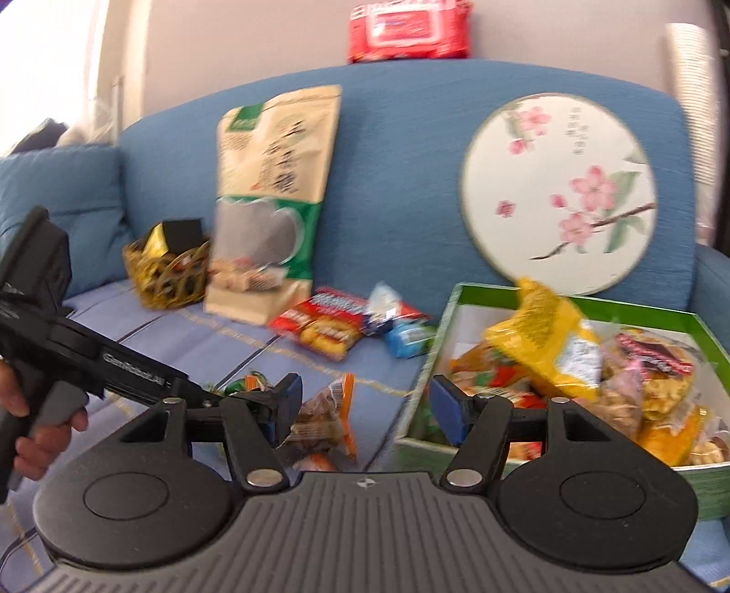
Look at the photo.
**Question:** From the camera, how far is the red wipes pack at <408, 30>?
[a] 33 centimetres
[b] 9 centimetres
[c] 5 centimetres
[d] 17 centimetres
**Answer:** [a]

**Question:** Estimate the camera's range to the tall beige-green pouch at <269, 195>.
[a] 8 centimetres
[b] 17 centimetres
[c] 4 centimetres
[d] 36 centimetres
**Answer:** [d]

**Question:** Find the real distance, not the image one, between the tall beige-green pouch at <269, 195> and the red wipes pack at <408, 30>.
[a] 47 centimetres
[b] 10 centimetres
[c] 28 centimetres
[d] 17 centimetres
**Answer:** [c]

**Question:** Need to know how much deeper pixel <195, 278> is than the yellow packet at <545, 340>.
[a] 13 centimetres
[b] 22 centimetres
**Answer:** [b]

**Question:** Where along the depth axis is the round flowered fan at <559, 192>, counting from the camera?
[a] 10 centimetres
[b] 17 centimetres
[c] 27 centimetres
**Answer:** [c]

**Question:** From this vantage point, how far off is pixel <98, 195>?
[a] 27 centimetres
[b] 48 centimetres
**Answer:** [b]

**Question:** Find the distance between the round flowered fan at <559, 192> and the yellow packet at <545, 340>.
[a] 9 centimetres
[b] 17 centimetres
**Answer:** [b]

